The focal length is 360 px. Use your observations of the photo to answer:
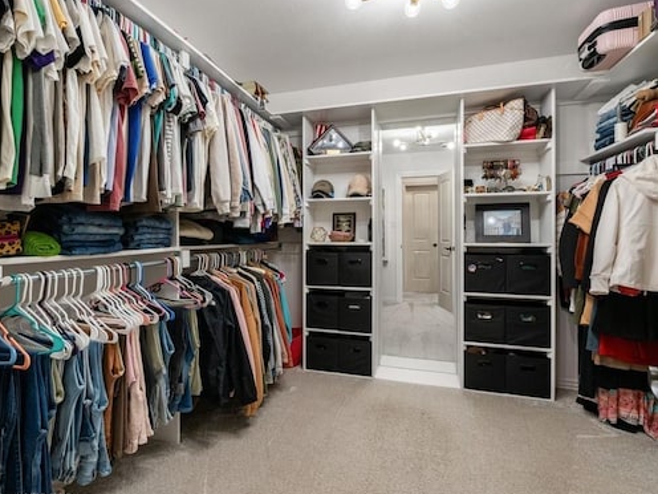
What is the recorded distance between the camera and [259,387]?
6.84ft

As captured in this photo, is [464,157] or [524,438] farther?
[464,157]

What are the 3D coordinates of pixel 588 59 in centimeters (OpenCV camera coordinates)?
(162, -119, 245)

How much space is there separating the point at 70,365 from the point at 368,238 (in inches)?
99.0

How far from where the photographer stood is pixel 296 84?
10.6 ft

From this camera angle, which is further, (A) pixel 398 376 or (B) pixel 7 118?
(A) pixel 398 376

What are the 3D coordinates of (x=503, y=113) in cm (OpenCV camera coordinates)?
(124, -97, 274)

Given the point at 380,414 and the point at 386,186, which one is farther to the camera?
the point at 386,186

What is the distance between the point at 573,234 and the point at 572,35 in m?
1.35

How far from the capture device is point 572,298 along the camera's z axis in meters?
2.62

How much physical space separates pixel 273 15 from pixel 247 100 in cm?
59

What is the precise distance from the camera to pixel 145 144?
1371 mm

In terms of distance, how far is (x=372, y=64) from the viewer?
9.44 ft

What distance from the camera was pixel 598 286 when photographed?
2197mm

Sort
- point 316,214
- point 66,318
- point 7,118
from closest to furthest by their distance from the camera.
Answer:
point 7,118 < point 66,318 < point 316,214

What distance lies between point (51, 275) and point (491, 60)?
10.4ft

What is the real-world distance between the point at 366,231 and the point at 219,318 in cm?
178

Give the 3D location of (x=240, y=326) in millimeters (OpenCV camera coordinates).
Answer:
(-501, 436, 2005)

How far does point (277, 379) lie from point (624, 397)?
7.12ft

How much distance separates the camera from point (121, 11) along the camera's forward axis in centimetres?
143

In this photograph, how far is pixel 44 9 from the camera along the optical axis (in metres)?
0.93

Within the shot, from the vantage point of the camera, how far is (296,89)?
3334 mm

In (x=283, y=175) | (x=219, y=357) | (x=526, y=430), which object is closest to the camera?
(x=219, y=357)
